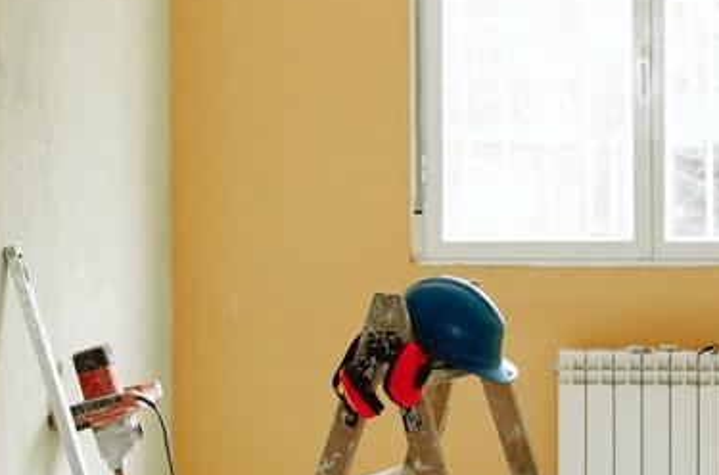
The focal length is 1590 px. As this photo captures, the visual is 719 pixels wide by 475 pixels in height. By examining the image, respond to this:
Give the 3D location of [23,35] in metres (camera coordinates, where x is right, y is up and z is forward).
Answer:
(-0.76, 0.46, 3.63)

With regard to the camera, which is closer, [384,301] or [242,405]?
[384,301]

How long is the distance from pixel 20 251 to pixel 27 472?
500 mm

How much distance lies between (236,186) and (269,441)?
0.79m

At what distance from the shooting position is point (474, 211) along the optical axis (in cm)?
491

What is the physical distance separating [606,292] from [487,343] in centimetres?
183

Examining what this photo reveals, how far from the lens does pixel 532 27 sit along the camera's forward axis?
15.9 ft

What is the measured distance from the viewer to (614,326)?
4.87 metres

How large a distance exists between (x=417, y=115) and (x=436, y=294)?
1.81m

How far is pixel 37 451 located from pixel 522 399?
174cm

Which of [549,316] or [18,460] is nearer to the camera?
[18,460]

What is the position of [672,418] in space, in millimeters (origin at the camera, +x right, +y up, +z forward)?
(933, -542, 4735)

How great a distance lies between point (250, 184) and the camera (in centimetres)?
495

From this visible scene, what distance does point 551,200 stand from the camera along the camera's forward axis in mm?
4870

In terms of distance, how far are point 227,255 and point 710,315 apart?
150cm

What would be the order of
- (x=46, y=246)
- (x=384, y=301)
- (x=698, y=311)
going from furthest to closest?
(x=698, y=311), (x=46, y=246), (x=384, y=301)

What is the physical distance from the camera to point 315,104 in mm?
4917

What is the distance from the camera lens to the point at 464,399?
4.96 m

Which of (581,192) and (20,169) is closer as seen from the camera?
(20,169)

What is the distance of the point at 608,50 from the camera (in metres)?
4.83

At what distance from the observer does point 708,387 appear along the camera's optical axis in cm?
472

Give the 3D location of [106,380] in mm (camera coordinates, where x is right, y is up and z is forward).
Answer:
(-578, -326, 3724)

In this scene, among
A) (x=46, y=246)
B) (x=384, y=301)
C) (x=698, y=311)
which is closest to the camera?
(x=384, y=301)
